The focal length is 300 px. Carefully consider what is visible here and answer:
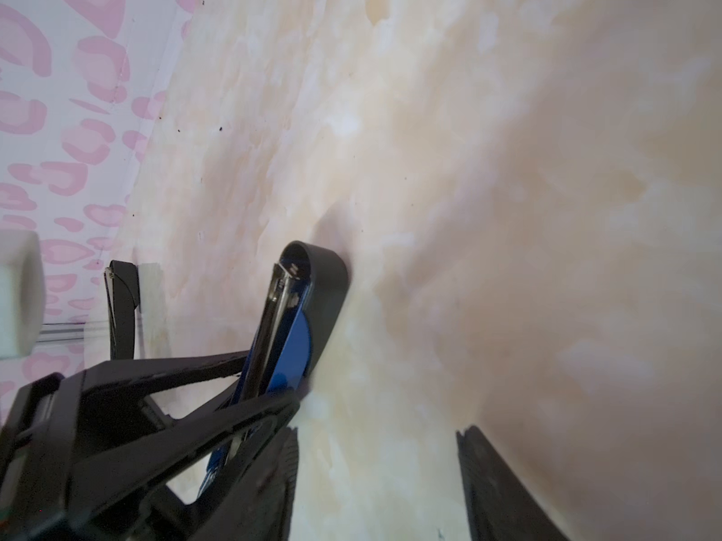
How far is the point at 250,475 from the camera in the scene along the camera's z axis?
0.243 feet

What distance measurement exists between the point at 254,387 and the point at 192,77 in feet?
1.022

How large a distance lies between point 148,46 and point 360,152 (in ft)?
1.247

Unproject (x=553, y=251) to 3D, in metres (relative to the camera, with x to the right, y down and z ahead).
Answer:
(0.059, -0.005, 0.090)

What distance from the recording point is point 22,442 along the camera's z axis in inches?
4.74

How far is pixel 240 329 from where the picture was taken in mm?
221

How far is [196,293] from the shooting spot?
0.918 feet

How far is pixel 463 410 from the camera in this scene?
0.108 metres

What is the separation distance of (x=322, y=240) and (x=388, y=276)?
49 millimetres

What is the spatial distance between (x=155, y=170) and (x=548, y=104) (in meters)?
0.439

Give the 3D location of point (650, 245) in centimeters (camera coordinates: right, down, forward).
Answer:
(7.6, -0.6, 7.5)

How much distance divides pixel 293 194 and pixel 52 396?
145mm

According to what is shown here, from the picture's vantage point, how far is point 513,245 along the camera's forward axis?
0.098 meters

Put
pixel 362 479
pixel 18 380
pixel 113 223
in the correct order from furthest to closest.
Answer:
pixel 18 380 > pixel 113 223 > pixel 362 479

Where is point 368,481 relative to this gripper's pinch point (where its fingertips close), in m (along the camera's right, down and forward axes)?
(0.000, 0.038, 0.042)

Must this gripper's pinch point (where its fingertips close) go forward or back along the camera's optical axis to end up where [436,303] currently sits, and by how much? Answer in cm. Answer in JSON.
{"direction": "forward", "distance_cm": 2.3}

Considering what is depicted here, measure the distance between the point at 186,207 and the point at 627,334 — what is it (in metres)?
0.346

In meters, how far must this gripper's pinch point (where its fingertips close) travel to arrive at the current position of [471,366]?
0.042

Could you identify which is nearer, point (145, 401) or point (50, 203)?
point (145, 401)

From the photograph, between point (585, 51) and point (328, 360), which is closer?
point (585, 51)

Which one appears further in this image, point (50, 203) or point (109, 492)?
point (50, 203)

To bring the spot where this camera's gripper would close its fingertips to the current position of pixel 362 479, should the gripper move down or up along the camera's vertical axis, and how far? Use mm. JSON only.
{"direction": "down", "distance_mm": 39}

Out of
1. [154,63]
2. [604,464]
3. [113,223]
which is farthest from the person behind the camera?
[113,223]

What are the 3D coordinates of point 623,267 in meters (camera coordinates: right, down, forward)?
(0.071, -0.001, 0.079)

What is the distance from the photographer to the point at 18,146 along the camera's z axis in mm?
410

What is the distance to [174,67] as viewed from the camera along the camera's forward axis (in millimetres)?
358

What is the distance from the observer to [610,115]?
82mm
